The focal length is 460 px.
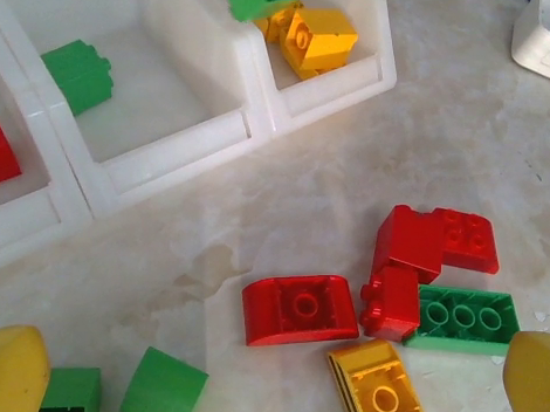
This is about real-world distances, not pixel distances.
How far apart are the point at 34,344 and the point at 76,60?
0.843 ft

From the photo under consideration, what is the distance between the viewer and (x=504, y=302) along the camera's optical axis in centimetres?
27.3

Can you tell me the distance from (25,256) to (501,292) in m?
0.294

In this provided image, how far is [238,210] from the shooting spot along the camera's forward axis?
30.2 cm

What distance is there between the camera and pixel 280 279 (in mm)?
257

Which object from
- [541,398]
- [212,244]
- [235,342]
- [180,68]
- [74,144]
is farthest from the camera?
[180,68]

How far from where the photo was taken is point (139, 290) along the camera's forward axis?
0.263m

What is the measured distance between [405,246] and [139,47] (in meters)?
0.256

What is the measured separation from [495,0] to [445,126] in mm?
232

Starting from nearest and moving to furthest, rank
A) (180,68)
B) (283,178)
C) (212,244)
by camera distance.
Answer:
(212,244) → (283,178) → (180,68)

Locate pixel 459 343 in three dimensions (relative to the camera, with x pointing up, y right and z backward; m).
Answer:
(-0.076, 0.102, -0.257)

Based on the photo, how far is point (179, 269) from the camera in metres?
0.273

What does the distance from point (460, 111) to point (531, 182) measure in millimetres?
81

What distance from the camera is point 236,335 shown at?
259mm

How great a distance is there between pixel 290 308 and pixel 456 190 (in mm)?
170

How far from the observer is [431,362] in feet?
0.882

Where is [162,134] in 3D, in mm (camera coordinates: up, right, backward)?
(51, -79, -320)

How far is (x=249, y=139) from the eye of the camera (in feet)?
0.956

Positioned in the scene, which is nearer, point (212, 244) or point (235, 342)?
point (235, 342)

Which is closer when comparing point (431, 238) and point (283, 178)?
point (431, 238)

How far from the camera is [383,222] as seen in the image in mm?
300

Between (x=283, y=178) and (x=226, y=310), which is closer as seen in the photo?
(x=226, y=310)

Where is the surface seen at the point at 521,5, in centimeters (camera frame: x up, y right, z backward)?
(22.5, 27.7, -50.4)
